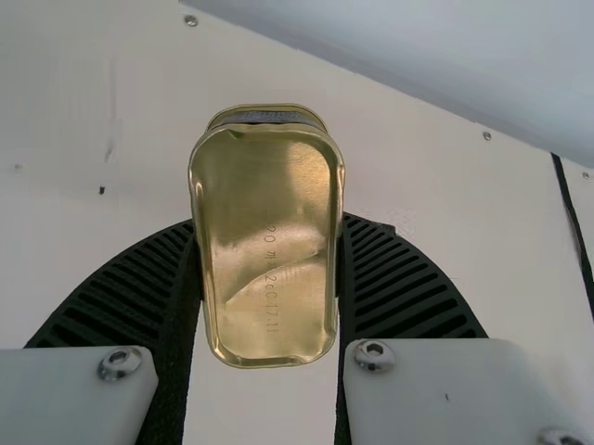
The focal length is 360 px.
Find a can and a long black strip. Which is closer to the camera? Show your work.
Can: pixel (266, 167), depth ≈ 10.7 cm
Long black strip: pixel (585, 261), depth ≈ 54.9 cm
Comparison: 10.7 < 54.9
Answer: can
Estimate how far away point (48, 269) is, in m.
0.257
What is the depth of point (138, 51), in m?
0.343
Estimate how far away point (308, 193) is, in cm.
11.1
